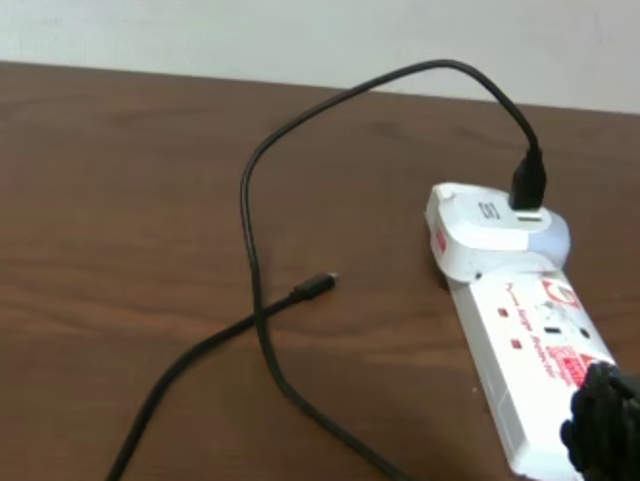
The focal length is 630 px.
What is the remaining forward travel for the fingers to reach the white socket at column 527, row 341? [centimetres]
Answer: approximately 19.4 centimetres
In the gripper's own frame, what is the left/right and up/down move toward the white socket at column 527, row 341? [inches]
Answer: 5.7 inches to the right and 5.1 inches down
